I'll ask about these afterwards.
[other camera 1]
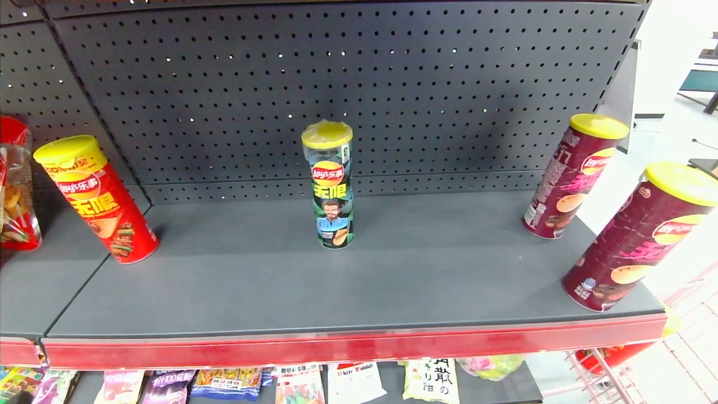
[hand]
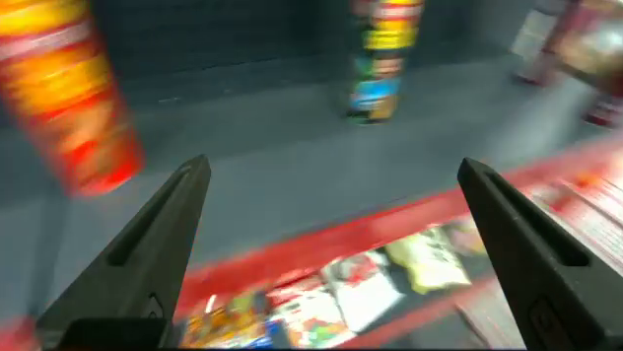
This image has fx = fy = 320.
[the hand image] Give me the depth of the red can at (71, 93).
284 millimetres.
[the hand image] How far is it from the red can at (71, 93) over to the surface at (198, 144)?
151 millimetres.
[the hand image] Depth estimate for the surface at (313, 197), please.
357 millimetres.
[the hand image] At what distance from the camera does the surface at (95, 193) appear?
345 millimetres.
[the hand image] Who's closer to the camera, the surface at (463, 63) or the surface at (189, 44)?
The surface at (189, 44).
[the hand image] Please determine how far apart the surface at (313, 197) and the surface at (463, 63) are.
515 millimetres.
